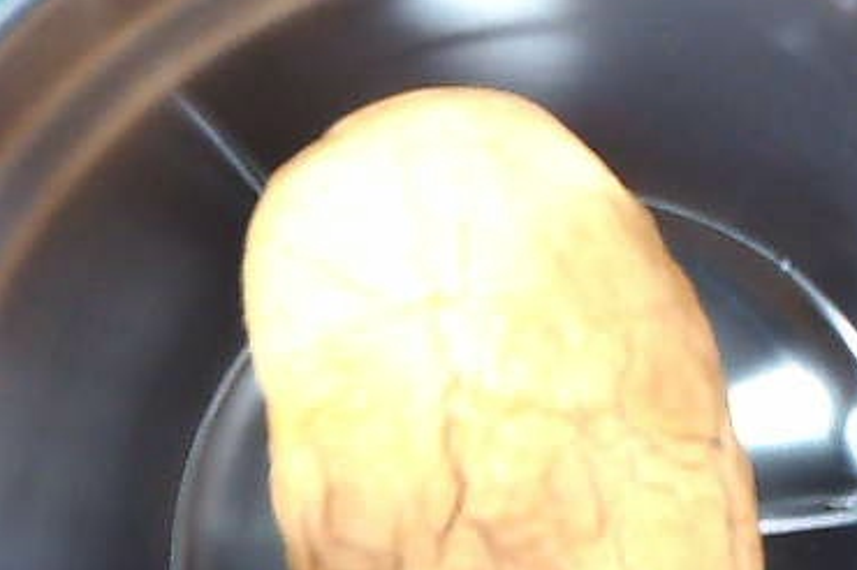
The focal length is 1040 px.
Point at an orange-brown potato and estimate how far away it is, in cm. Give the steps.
Location: (503, 506)
Opposite edges: (291, 569), (737, 443)
Span in pixels = √((737 - 291)² + (569 - 443)²) = 463 px
Actual span ≈ 4.6 cm
Distance from the camera = focal length × actual span / span in pixels = 1040 × 4.6 / 463 = 10.3 cm
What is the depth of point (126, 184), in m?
0.116
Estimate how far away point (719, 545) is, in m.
0.101
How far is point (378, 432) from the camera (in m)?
0.098
